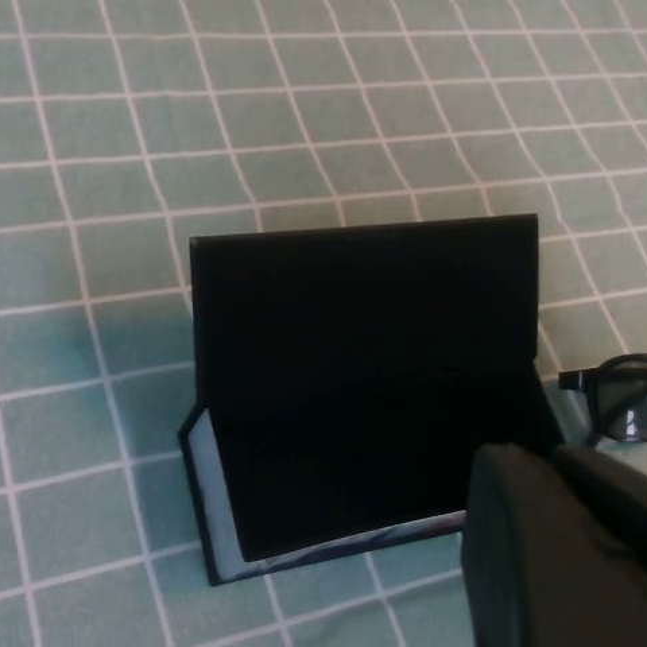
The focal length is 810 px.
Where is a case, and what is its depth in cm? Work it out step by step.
Position in the image: (368, 390)
Edges: (190, 413), (537, 372)
Size in pixels = sqrt((537 - 190)^2 + (413 - 372)^2) = 349 px
True size: about 15.8 cm
Distance = focal length * true size / size in pixels = 810 * 15.8 / 349 = 36.7 cm
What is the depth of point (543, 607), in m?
0.071
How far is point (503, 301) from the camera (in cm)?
35.8
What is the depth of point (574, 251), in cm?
46.7
